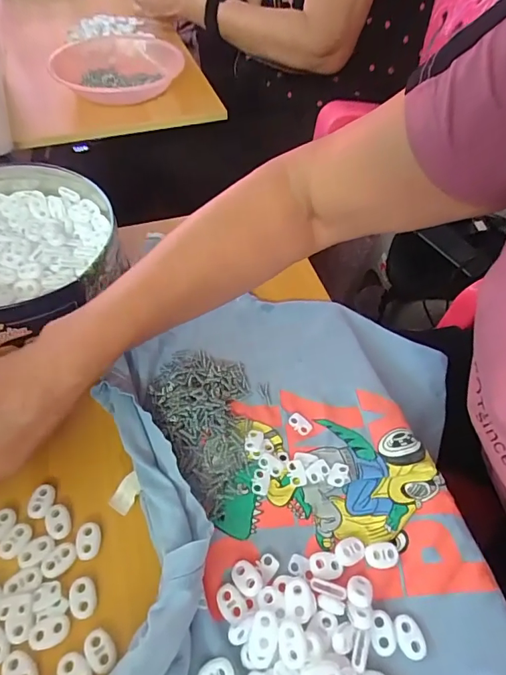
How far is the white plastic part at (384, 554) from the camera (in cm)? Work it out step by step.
Edge pixels: (364, 555), (399, 555)
Physical size: about 2.2 cm
Size in the image = 399 - 364 = 35 px
Focal length: about 440 px
Distance from the camera = focal length * physical size / size in the image = 440 * 2.2 / 35 = 27.7 cm
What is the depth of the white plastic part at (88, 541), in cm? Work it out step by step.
Edge pixels: (88, 522), (88, 560)
Physical size: about 2.5 cm
Size in the image = 560 - 522 = 38 px
Distance from the camera = focal length * physical size / size in the image = 440 * 2.5 / 38 = 28.9 cm
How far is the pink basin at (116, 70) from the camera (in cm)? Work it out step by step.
Edge pixels: (49, 70), (185, 64)
Physical size: about 21.2 cm
Size in the image = sqrt((185 - 49)^2 + (70 - 64)^2) = 136 px
Distance from the camera = focal length * physical size / size in the image = 440 * 21.2 / 136 = 68.6 cm
